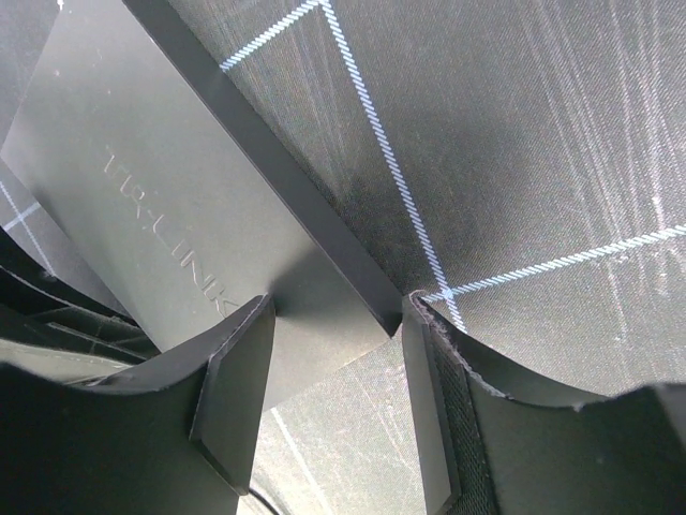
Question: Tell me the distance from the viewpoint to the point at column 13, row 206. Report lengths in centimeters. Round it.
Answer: 23 centimeters.

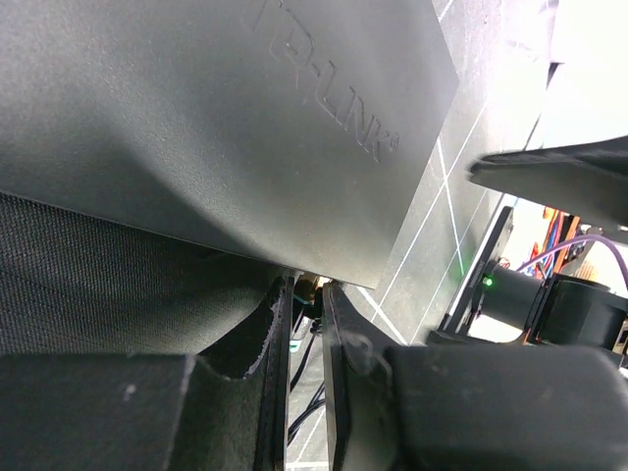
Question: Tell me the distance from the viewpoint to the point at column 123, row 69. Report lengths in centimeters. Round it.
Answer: 6 centimeters.

